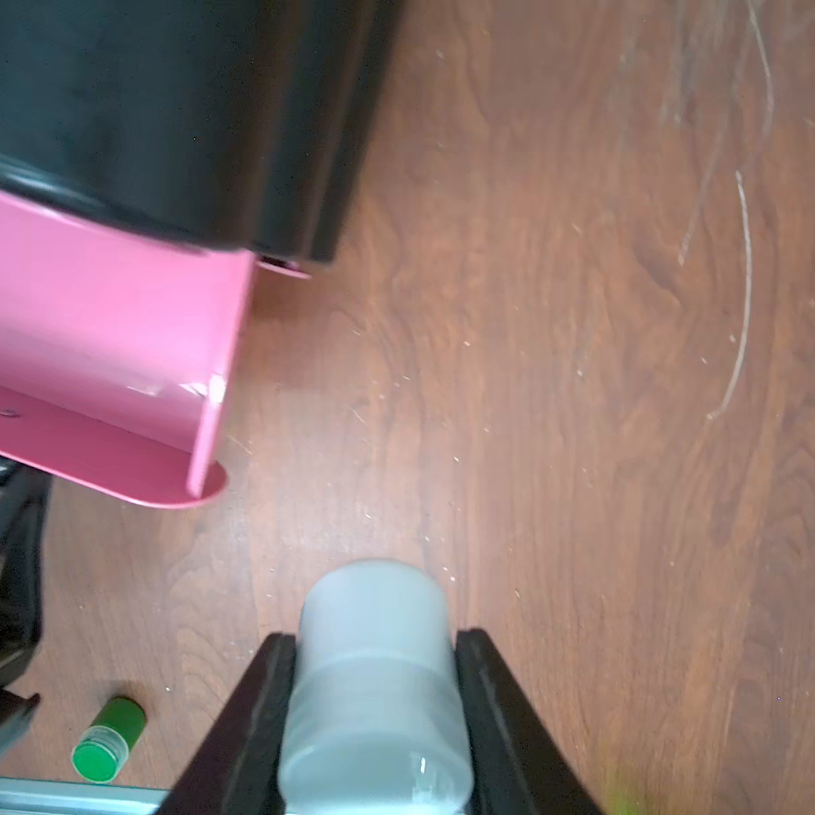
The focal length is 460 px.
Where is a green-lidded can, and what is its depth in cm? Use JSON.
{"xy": [99, 754], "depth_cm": 30.0}
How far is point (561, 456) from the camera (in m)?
0.260
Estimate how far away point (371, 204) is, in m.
0.239
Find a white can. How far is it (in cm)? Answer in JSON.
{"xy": [375, 734], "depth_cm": 6.6}
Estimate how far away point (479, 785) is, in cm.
6.7
